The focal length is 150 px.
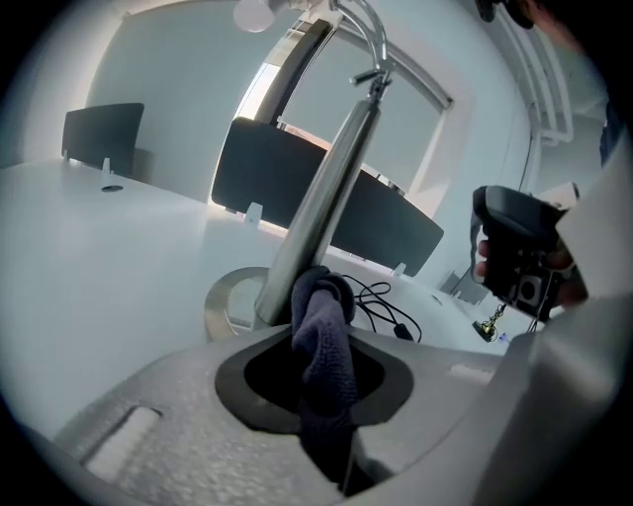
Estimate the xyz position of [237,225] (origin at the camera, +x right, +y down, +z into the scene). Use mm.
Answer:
(-198, -65, 355)

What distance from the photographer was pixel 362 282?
0.39m

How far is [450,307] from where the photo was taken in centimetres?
53.5

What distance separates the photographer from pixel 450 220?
1.906ft

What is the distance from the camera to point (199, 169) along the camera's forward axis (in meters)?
0.43

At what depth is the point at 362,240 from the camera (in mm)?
458

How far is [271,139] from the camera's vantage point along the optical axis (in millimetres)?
305

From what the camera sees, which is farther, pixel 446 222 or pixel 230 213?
pixel 446 222

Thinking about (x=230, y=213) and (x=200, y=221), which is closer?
(x=200, y=221)

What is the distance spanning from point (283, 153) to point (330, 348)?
397 mm

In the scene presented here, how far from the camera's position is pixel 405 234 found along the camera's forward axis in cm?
46.7

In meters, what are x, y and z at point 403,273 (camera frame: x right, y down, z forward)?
(0.355, 0.089, 0.548)

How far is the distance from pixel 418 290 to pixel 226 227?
2.344ft

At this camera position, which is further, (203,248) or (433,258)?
(433,258)

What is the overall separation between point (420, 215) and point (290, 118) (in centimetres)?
61.9

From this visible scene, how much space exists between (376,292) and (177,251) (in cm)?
42.9

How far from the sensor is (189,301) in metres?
0.14
